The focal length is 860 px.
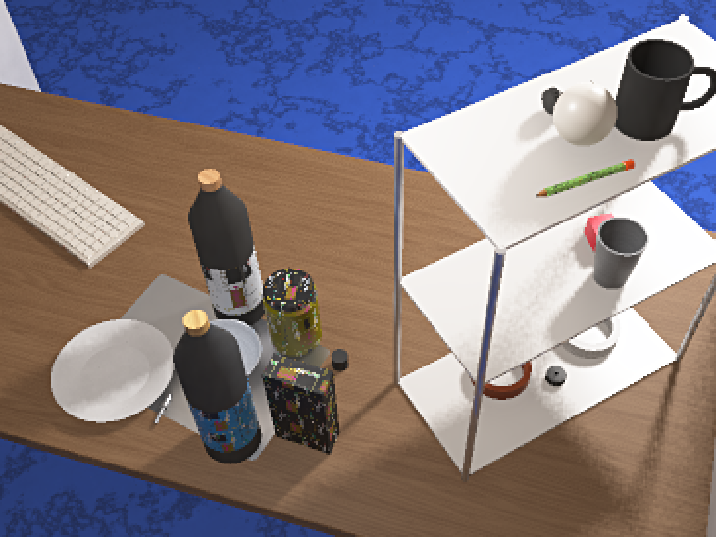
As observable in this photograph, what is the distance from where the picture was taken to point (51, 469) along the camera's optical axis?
2149 millimetres

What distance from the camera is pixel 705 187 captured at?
269.5cm

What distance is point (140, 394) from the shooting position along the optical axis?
1.358 meters

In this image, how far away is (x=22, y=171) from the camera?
1673 mm

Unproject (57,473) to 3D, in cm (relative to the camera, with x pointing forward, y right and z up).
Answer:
(214.1, -74.8, -51.3)

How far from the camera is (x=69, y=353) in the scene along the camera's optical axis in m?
1.404

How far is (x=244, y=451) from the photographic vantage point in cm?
126.9

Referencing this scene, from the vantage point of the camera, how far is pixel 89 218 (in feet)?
5.216

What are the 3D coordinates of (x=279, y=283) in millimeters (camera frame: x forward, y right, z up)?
(1330, -121, -24)

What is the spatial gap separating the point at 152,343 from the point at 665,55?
0.897m

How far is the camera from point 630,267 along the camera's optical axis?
1.098 m

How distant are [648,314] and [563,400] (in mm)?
237

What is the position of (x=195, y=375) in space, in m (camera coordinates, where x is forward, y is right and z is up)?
(1.102, -0.208, -0.138)

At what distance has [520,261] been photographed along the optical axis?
3.856ft
